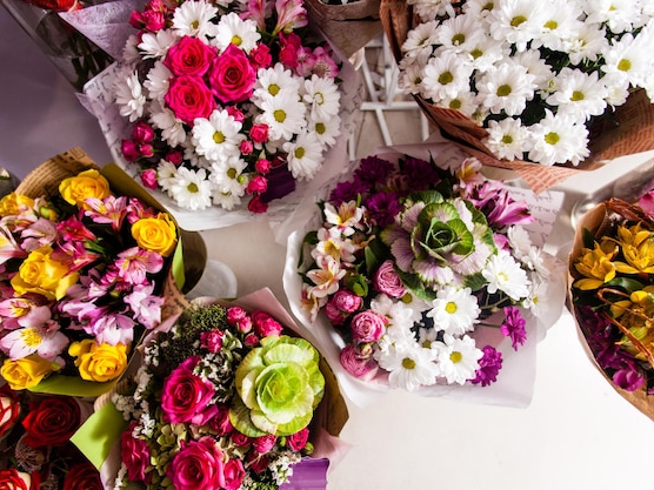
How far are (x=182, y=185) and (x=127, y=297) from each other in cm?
21

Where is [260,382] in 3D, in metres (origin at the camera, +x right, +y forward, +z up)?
(-0.09, 0.67, -0.19)

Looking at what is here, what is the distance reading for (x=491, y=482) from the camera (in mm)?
958

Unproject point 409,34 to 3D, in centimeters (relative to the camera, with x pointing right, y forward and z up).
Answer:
(12, 73, 31)

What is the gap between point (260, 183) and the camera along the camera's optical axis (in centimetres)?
79

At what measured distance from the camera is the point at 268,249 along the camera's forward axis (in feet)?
3.65

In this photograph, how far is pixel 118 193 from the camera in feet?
2.61

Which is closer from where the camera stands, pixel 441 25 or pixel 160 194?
pixel 441 25

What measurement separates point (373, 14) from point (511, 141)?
30cm

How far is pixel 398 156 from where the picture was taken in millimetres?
846

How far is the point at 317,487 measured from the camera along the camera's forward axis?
2.39 feet

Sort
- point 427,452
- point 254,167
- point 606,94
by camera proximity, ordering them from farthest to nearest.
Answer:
point 427,452
point 254,167
point 606,94

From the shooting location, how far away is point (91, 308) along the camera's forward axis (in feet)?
2.28

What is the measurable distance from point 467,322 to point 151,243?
46 cm

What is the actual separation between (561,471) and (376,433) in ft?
1.18

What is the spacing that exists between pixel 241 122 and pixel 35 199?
342 millimetres

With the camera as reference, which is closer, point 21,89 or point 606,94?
point 606,94

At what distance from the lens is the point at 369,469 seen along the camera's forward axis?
959mm

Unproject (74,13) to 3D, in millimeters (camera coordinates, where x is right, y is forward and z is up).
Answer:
(-393, 761, 361)

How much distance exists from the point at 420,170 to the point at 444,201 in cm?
13

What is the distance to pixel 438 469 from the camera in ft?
3.16

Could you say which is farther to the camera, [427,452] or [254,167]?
[427,452]

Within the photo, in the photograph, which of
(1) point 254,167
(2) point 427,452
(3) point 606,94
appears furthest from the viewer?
(2) point 427,452
